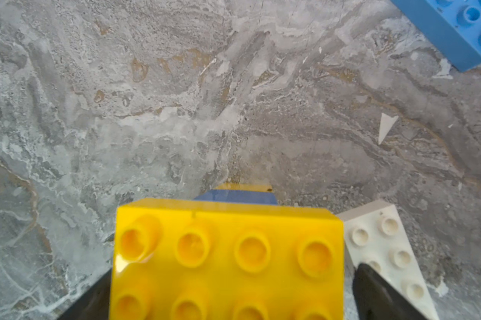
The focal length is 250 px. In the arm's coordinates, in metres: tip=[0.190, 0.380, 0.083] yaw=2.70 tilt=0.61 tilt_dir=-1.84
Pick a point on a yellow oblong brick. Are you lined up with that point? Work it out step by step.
Yellow oblong brick: pixel (227, 266)
Spot straight below the gripper: (243, 281)
Error right in the picture ≈ -0.001 m
Error up in the picture ≈ 0.015 m
Picture right, in the arm's axes = (cos(yaw), sin(yaw)) = (cos(2.70), sin(2.70)) = (-0.904, 0.427)
Picture up, in the arm's axes = (-sin(yaw), cos(yaw)) = (-0.427, -0.904)
Move = error right × picture right + error up × picture up = -0.001 × (-0.904, 0.427) + 0.015 × (-0.427, -0.904) = (-0.006, -0.014) m
Target = tip + move = (0.190, 0.380) + (-0.006, -0.014) = (0.184, 0.366) m
Length of the move = √((-0.006)² + (-0.014)²) = 0.015 m
Lined up (within 0.02 m)? 0.015 < 0.02, so yes
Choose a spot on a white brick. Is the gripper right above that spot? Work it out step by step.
White brick: pixel (384, 239)
Spot straight below the gripper: (243, 281)
Error right in the picture ≈ 0.069 m
Error up in the picture ≈ 0.005 m
Picture right, in the arm's axes = (cos(yaw), sin(yaw)) = (cos(2.70), sin(2.70)) = (-0.904, 0.427)
Picture up, in the arm's axes = (-sin(yaw), cos(yaw)) = (-0.427, -0.904)
Move = error right × picture right + error up × picture up = 0.069 × (-0.904, 0.427) + 0.005 × (-0.427, -0.904) = (-0.065, 0.025) m
Target = tip + move = (0.190, 0.380) + (-0.065, 0.025) = (0.125, 0.405) m
Length of the move = √((-0.065)² + 0.025²) = 0.070 m
Lined up (within 0.02 m)? 0.070 ≥ 0.02, so no
